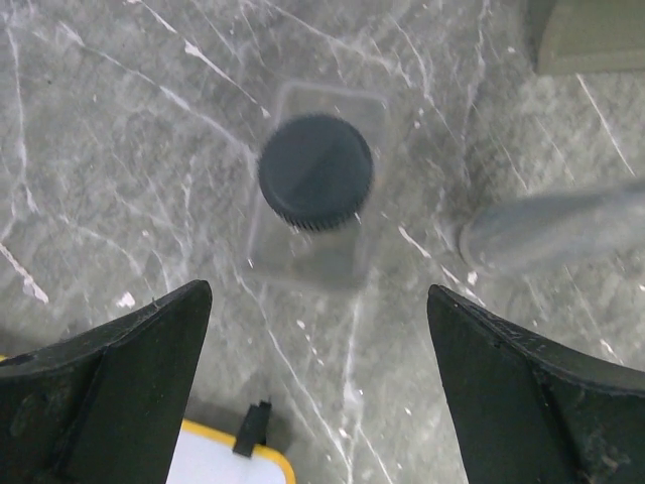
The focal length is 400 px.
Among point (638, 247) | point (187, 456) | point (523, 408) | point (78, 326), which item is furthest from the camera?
point (78, 326)

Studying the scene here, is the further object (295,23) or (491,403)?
(295,23)

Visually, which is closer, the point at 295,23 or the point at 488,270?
the point at 488,270

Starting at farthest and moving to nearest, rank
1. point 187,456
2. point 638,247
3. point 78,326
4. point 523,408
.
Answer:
point 78,326
point 638,247
point 187,456
point 523,408

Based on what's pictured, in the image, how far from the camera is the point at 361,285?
290 millimetres

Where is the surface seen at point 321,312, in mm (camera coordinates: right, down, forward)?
(0, 49, 290)

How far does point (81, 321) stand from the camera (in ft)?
0.992

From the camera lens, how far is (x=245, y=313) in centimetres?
29.4

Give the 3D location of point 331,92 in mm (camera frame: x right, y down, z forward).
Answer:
(7, -119, 307)

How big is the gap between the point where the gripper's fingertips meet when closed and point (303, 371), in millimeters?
156

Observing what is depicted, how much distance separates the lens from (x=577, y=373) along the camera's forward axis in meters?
0.070

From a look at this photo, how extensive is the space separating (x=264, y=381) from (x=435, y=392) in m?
0.123

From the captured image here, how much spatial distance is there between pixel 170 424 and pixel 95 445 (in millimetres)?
39

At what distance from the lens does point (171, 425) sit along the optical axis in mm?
116

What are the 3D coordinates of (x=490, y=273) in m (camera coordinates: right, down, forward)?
(0.122, 0.021, 0.284)

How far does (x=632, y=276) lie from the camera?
27.7 cm

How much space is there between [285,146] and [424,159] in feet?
0.662

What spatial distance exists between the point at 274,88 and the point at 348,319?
0.616ft

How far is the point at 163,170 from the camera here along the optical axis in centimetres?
31.0

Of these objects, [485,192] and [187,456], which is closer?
[187,456]

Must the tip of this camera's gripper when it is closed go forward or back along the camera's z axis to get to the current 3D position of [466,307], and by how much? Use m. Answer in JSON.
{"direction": "back", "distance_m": 0.031}

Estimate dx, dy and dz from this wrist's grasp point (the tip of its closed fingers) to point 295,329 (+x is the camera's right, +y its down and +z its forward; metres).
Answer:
(-0.020, 0.043, 0.141)

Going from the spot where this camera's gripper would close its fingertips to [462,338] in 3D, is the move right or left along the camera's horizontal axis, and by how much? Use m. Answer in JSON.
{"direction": "right", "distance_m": 0.039}

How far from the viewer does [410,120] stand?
0.300 m

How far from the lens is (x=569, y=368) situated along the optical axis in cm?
7.4

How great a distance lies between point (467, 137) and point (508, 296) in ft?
0.398
